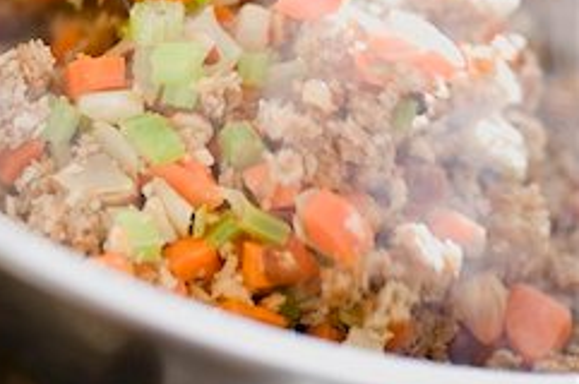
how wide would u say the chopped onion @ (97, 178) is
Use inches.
Looks like 0.4 inches.
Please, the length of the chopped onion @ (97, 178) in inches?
0.8 inches, roughly.
